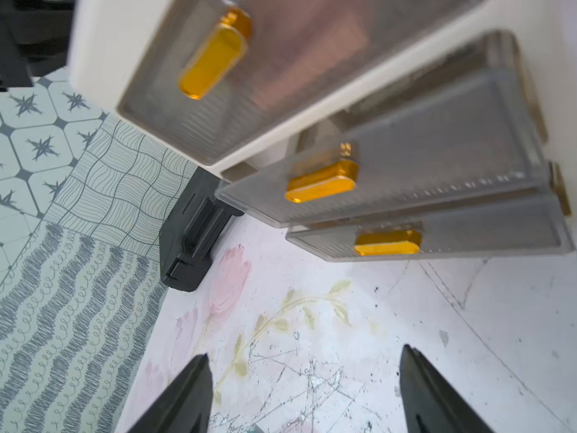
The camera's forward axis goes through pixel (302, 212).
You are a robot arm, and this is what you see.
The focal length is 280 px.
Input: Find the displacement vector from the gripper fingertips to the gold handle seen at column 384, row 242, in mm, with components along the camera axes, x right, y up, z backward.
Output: [54, 28, -95]
